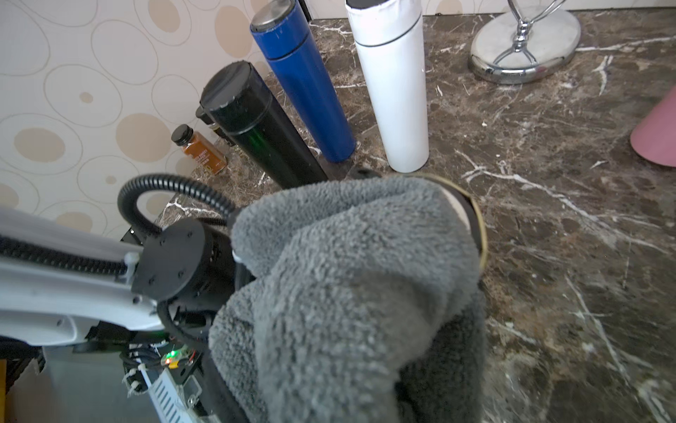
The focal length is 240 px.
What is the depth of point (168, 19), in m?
0.507
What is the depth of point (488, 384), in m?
0.237
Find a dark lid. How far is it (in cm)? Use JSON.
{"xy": [236, 99], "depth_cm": 21.1}
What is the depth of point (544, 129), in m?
0.322
